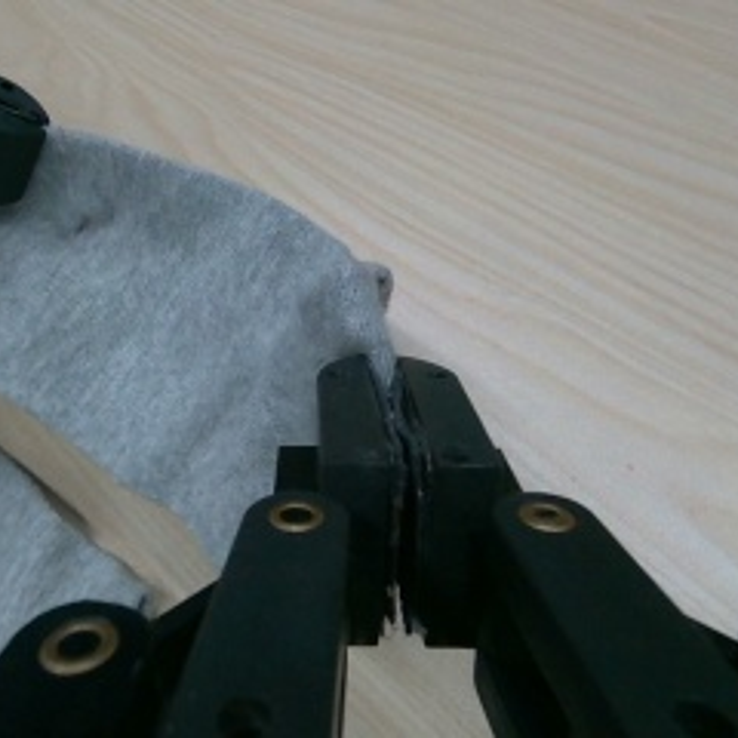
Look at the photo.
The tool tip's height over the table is 7.7 centimetres.
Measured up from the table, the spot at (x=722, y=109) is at 0.0 centimetres.
